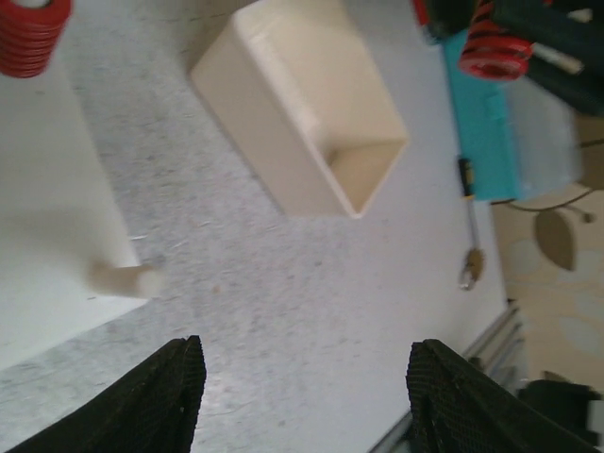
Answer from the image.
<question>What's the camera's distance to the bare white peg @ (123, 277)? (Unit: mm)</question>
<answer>154 millimetres</answer>
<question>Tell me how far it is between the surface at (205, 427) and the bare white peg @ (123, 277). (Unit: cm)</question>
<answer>13.5 centimetres</answer>
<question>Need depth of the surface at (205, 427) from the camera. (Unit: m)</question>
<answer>0.235 metres</answer>
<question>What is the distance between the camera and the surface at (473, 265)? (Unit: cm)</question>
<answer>54.1 centimetres</answer>
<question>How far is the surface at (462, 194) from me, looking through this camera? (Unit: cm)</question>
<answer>56.0 centimetres</answer>
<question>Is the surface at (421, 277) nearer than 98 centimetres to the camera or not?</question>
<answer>yes</answer>
